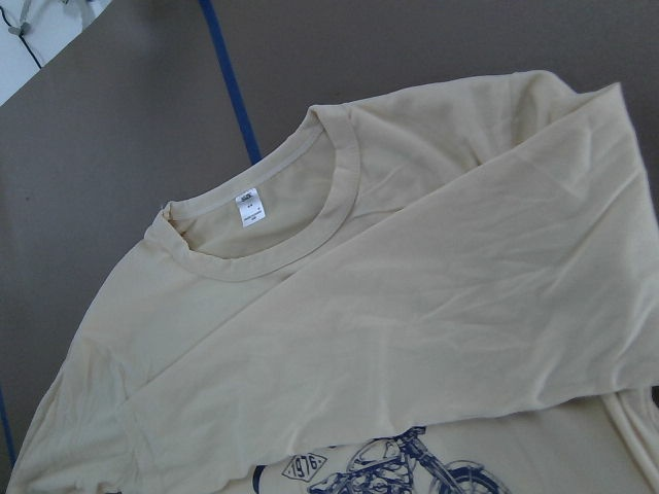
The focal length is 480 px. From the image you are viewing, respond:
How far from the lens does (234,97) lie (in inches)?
14.84

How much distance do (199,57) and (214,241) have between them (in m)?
0.154

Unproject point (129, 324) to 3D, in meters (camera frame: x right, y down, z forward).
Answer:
(-0.176, 0.069, 0.415)

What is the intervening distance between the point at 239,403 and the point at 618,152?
0.978 ft

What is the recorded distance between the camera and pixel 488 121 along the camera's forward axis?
0.920 feet

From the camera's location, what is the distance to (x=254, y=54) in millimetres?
369

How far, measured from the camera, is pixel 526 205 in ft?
0.863

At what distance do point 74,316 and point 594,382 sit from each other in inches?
17.35

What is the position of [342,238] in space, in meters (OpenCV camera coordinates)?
(0.008, -0.005, 0.329)

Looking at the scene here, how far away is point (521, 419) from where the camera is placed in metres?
0.275

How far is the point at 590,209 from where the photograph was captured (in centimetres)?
24.8

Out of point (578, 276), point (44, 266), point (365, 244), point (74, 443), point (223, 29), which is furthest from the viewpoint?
point (44, 266)

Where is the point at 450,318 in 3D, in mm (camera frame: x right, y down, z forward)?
(72, 44, 285)

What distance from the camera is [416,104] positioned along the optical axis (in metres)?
0.303

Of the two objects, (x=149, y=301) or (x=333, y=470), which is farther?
(x=149, y=301)

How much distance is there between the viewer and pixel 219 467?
369 millimetres

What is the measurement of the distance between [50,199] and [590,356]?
48.9cm

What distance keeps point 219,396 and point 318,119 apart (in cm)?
22.4

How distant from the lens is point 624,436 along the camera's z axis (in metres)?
0.251

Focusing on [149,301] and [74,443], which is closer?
[149,301]

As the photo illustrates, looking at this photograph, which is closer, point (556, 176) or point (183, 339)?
point (556, 176)

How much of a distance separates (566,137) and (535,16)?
83 millimetres

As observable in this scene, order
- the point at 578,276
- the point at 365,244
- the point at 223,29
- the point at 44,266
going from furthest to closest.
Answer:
the point at 44,266 → the point at 223,29 → the point at 365,244 → the point at 578,276
